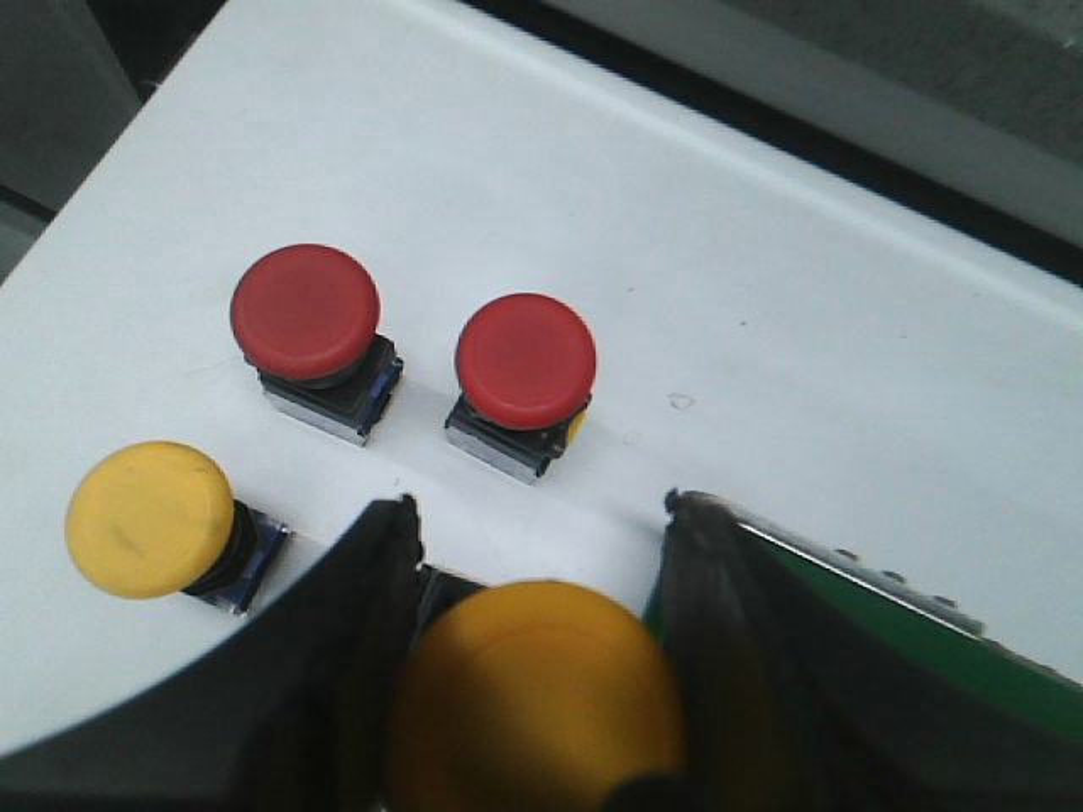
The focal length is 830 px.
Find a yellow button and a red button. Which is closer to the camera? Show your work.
Yellow button: pixel (148, 525), depth: about 19.8 cm
Red button: pixel (525, 356), depth: about 22.1 cm
Comparison: 19.8 < 22.1
Answer: yellow button
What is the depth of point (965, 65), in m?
0.264
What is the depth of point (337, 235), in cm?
31.0
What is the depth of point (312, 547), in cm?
27.2
